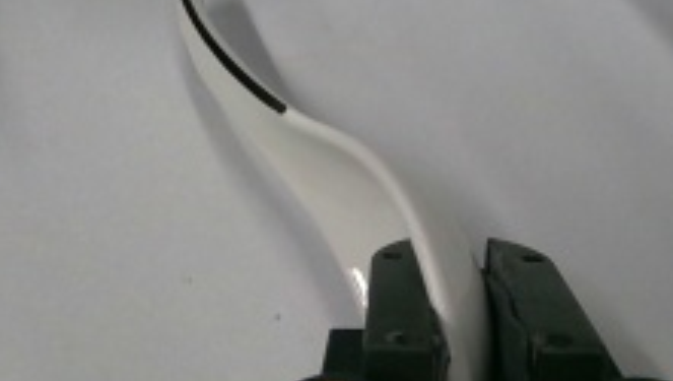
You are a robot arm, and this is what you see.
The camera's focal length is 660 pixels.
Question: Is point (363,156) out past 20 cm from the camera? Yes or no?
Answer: No

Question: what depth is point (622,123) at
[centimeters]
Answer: I'd estimate 13.5 cm.

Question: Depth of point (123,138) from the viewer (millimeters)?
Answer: It's 163 mm away.

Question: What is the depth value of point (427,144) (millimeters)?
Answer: Close to 143 mm.

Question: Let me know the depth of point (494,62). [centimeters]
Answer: It's about 14.9 cm away.

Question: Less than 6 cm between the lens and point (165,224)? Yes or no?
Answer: No

